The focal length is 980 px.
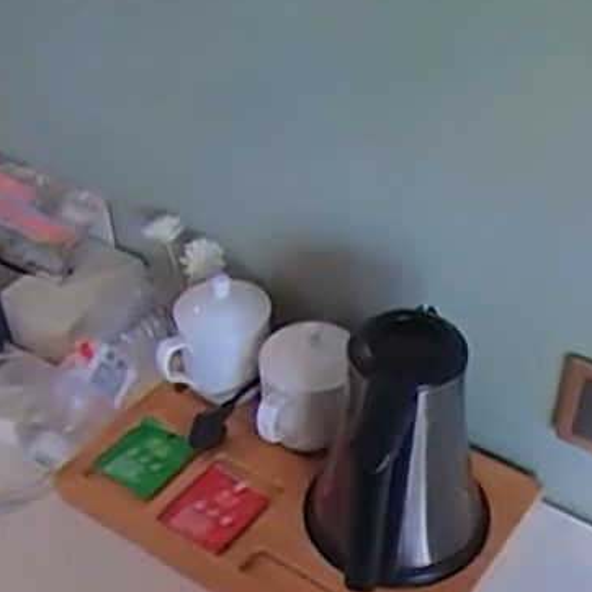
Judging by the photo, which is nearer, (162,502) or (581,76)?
(581,76)

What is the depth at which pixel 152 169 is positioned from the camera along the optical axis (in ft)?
4.067

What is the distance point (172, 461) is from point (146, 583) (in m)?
0.112

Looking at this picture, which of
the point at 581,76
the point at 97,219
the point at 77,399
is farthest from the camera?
the point at 97,219

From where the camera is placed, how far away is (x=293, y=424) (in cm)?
83.5

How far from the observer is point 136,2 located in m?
0.784

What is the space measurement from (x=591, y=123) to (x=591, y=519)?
1.265 feet

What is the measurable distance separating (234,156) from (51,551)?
532mm

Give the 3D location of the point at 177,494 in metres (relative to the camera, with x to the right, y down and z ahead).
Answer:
(-0.103, 0.172, 0.844)

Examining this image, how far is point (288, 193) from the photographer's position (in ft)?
4.024

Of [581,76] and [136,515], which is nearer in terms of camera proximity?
[581,76]

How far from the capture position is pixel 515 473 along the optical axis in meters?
0.860

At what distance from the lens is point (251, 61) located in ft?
3.078

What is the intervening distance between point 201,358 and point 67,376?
0.122m

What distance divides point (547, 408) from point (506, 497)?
9.5 cm

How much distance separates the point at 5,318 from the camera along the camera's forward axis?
99.0 cm

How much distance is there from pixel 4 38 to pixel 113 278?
248 mm

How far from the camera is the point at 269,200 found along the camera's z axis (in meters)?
1.273

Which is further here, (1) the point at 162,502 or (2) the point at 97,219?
(2) the point at 97,219

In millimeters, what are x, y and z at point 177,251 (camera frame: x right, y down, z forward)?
(-114, -43, 956)

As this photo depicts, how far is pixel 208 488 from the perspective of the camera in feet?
2.792

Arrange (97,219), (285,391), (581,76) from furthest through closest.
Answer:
1. (97,219)
2. (285,391)
3. (581,76)

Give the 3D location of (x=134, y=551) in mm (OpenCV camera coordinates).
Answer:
(-136, 216, 821)
